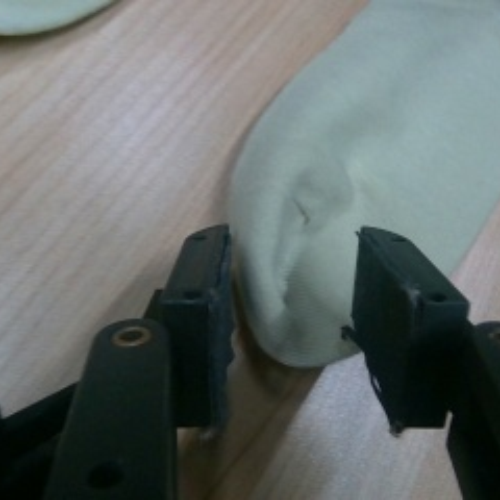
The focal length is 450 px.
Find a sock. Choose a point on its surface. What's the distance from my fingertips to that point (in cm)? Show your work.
Where the fingertips would meet: pixel (290, 280), depth ≈ 11.4 cm
Sock: pixel (390, 140), depth ≈ 14.1 cm
Forward = object depth - fingertip depth = 14.1 - 11.4 = 2.7 cm
Right of the fingertips ≈ 3.4 cm
Down from the fingertips ≈ -4.2 cm
Distance = sqrt(forward^2 + right^2 + down^2) = sqrt(2.7^2 + 3.4^2 + (-4.2)^2) = 6.0 cm
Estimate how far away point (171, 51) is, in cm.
13.9
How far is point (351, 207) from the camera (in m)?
0.127
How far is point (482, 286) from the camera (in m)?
0.131
